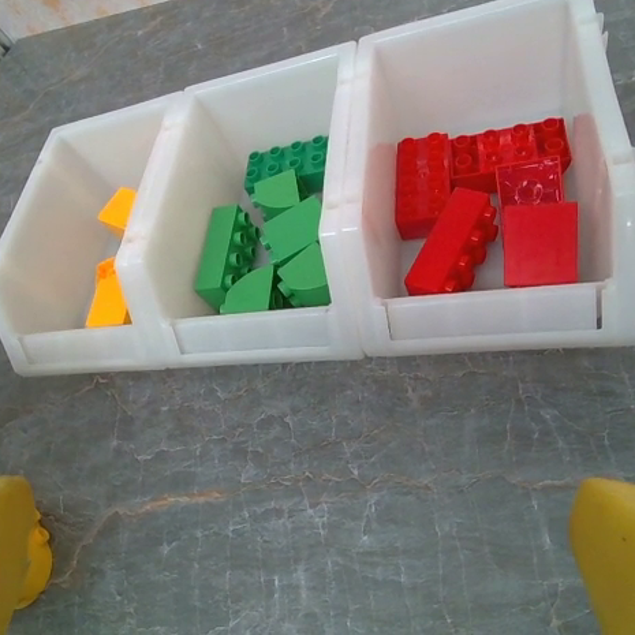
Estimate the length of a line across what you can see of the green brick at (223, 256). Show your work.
Real size ≈ 3.1 cm
Opposite edges: (203, 252), (251, 263)
Apparent size = √((251 − 203)² + (263 − 252)²) = 49 px
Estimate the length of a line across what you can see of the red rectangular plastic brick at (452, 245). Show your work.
Real size ≈ 3.1 cm
Opposite edges: (430, 234), (481, 261)
Apparent size = √((481 − 430)² + (261 − 234)²) = 58 px
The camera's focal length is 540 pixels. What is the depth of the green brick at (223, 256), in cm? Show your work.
Depth = focal length × real size / apparent size = 540 × 3.1 / 49 = 34.2 cm
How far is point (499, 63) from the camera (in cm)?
29.2
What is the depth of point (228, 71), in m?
0.497
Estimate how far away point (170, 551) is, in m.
0.284
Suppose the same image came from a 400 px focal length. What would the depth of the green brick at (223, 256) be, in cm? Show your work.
Depth = focal length × real size / apparent size = 400 × 3.1 / 49 = 25.3 cm
